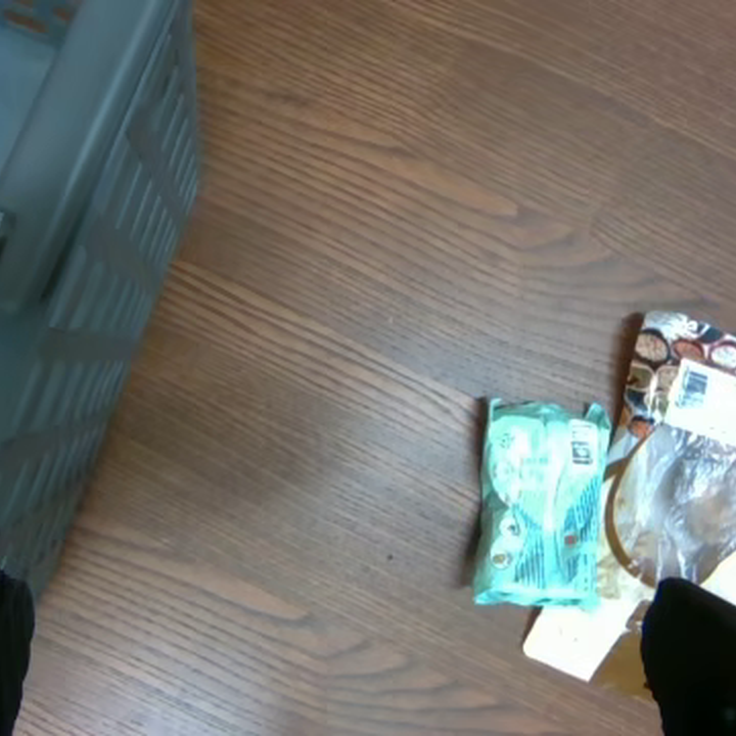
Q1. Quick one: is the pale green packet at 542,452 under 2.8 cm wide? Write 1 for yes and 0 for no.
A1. 0

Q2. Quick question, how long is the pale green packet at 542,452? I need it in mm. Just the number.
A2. 115

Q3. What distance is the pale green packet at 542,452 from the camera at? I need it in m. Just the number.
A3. 0.388

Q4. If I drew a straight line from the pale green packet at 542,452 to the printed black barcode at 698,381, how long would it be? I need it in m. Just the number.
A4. 0.111

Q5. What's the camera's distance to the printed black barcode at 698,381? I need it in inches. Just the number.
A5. 16.0

